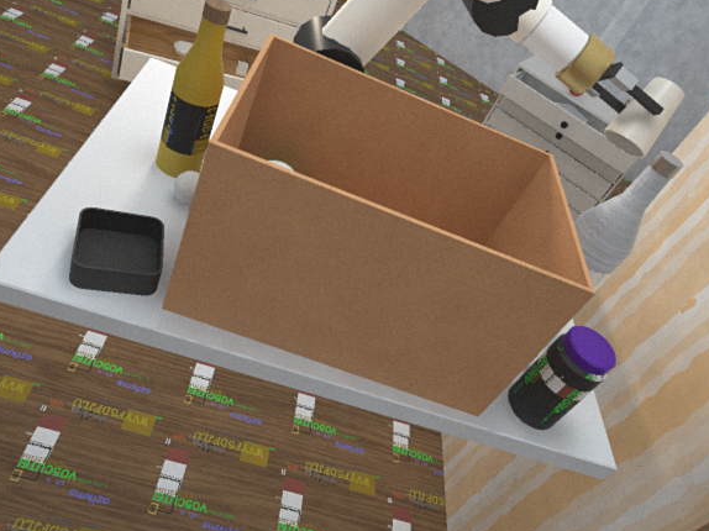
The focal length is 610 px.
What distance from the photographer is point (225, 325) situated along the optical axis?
0.657m

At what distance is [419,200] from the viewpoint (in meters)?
0.834

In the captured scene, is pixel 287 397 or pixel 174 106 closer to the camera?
pixel 174 106

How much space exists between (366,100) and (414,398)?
36.1 centimetres

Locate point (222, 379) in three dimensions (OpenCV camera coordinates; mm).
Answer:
(-309, 269, 1437)

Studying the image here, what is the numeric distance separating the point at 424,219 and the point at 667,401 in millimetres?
449

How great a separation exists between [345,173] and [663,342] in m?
0.559

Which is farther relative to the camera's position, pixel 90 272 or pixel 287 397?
pixel 287 397

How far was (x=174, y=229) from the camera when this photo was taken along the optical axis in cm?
74.0

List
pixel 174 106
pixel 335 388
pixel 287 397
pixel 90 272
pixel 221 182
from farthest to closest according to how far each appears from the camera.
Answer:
pixel 287 397 > pixel 174 106 > pixel 335 388 > pixel 90 272 > pixel 221 182

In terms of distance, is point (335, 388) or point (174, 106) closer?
point (335, 388)

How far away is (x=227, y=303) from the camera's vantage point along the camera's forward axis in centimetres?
63.5

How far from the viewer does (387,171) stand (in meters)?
0.808

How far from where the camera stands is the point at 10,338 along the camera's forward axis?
1.302m

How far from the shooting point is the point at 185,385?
54.61 inches

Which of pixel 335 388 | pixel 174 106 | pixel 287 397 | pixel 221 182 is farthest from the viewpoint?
pixel 287 397

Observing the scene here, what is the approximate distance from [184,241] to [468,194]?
401mm

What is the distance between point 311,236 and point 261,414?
93.9cm

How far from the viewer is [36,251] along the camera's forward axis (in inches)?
25.14

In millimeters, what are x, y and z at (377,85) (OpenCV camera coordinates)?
(28, -216, 733)

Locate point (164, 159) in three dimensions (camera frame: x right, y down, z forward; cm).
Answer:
(-24.8, -13.8, 79.3)

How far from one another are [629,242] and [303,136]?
42.2cm

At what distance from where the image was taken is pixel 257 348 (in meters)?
0.662
